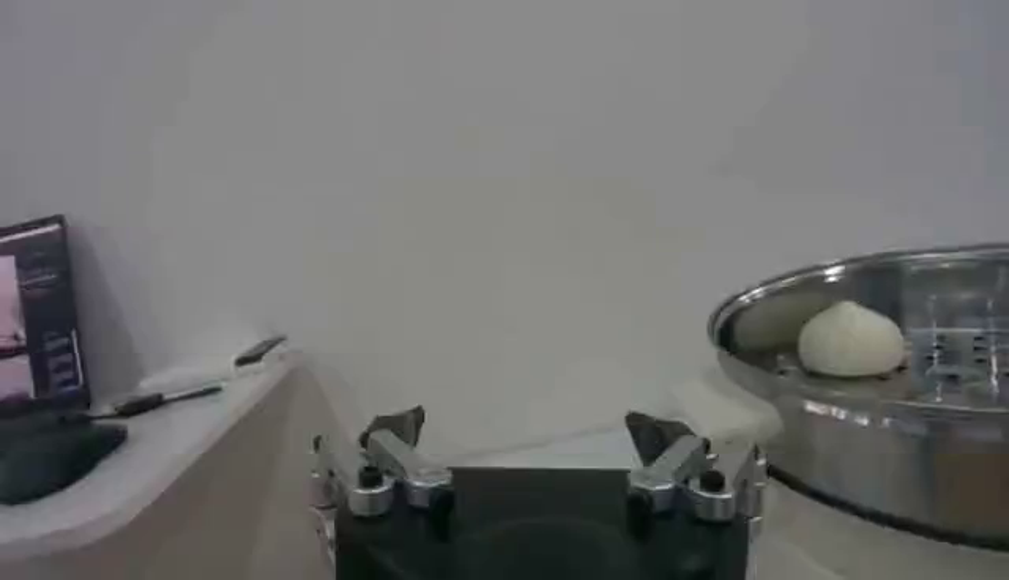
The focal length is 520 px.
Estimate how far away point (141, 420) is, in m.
0.567
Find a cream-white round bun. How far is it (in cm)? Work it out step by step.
Pixel: (848, 338)
Edges: (851, 301), (851, 375)
Size in the image = 375 - 301 = 74 px
Actual size: about 6.3 cm
Depth = focal length * actual size / size in the image = 520 * 6.3 / 74 = 44.3 cm
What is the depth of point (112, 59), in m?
0.636
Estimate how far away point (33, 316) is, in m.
0.654
